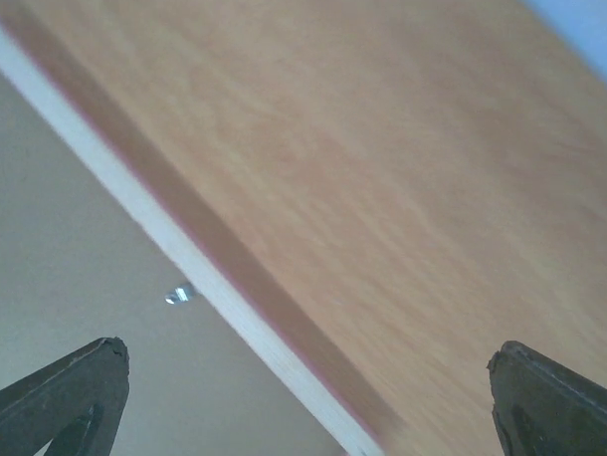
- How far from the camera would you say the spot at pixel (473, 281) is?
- Roughly 24 cm.
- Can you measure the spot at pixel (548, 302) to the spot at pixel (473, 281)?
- Roughly 5 cm.
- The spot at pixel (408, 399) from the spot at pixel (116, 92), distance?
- Roughly 25 cm.
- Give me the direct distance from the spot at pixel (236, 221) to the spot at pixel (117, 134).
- Roughly 9 cm.
